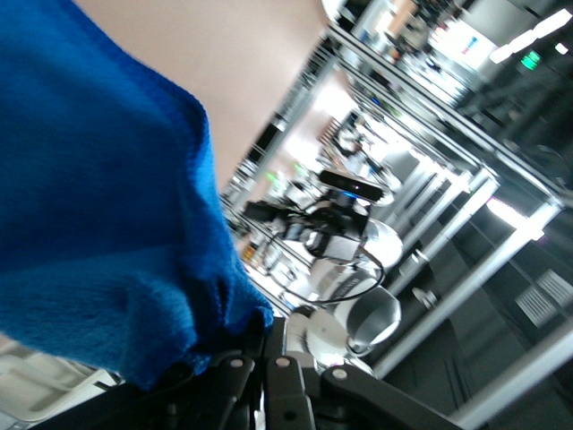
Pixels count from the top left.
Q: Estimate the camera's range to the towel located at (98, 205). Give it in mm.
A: 145 millimetres
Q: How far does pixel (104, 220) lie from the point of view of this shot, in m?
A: 0.145 metres
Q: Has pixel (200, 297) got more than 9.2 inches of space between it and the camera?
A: nope
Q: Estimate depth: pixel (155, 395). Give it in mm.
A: 100 millimetres
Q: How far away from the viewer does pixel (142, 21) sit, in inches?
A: 22.1 inches
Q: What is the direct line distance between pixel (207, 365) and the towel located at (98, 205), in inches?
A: 3.1 inches
